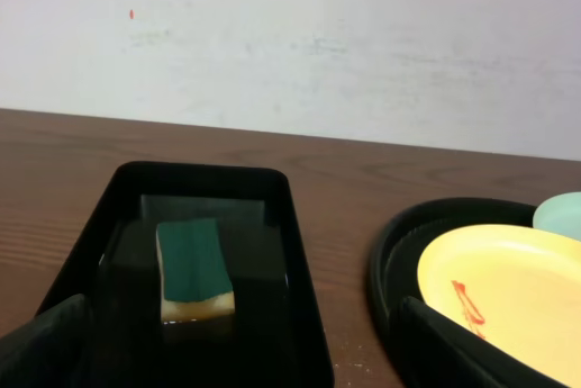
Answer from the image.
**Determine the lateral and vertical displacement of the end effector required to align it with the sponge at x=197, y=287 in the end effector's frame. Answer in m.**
To center the sponge at x=197, y=287 on the tool axis, the gripper moves 0.04 m to the left and 0.12 m down.

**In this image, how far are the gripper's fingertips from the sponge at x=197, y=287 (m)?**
The sponge at x=197, y=287 is 0.19 m away.

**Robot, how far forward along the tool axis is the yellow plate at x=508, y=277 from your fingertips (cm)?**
That'd be 19 cm.

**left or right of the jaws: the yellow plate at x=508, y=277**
Easy: right.

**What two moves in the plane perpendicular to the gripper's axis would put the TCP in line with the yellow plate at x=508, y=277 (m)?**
The gripper should go 0.24 m to the right and 0.15 m down.

